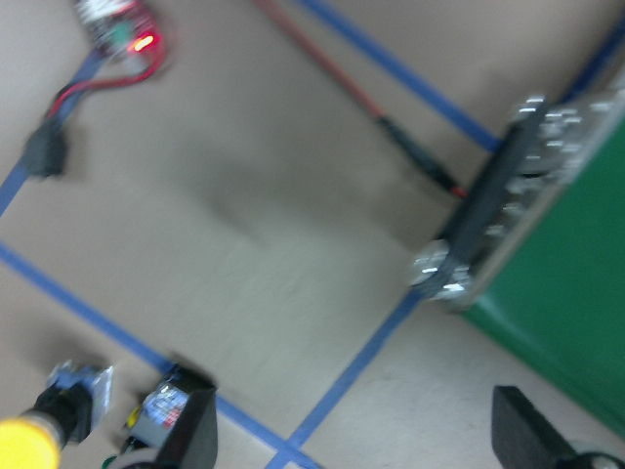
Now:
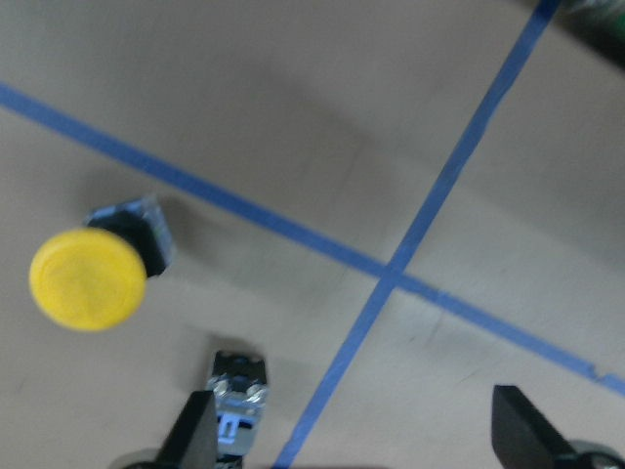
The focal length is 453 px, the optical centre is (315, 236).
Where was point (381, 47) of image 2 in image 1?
[300, 272]
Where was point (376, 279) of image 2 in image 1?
[275, 451]
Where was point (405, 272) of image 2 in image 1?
[301, 449]
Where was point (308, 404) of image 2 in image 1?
out of view
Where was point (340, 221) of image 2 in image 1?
[250, 398]
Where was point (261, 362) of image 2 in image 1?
out of view
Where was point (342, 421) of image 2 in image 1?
out of view
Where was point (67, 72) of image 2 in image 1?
[59, 258]
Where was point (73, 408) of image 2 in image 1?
out of view
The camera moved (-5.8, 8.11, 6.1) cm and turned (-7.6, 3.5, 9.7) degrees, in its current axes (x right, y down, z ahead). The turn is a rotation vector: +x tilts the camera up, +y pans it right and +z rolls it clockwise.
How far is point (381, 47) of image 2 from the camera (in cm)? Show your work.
In image 1: (300, 272)
Lens distortion: small
With the camera's turn undone = (300, 272) rotated by (7.6, -3.5, -9.7) degrees = (274, 216)
Disparity in y = 216 - 47 = 169 px
Pixels from centre = 216 - 236 = -20 px
Depth = (focal length · move down - pixels from centre · move ahead) / disparity = (453 · 8.11 - (-20) · 6.1) / 169 = (3673.83 - (-122)) / 169 = 3795.83 / 169 = 22.5 cm
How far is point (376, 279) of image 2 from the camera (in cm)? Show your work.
In image 1: (275, 451)
Lens distortion: small
With the camera's turn undone = (275, 451) rotated by (7.6, -3.5, -9.7) degrees = (280, 388)
Disparity in y = 388 - 279 = 109 px
Pixels from centre = 388 - 236 = 152 px
Depth = (focal length · move down - pixels from centre · move ahead) / disparity = (453 · 8.11 - 152 · 6.1) / 109 = (3673.83 - 927.2) / 109 = 2746.63 / 109 = 25.2 cm
